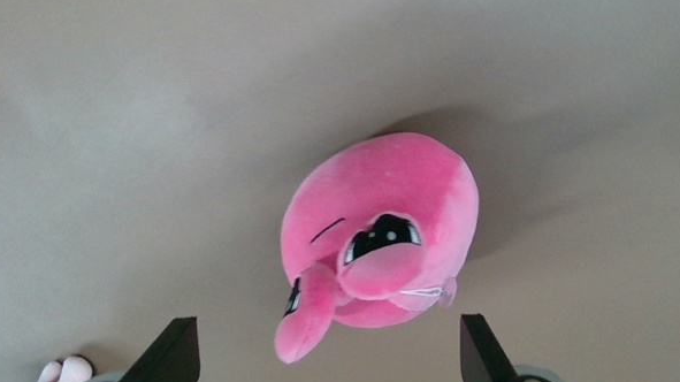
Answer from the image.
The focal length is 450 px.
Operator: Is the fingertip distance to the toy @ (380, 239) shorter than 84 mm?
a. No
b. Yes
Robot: a.
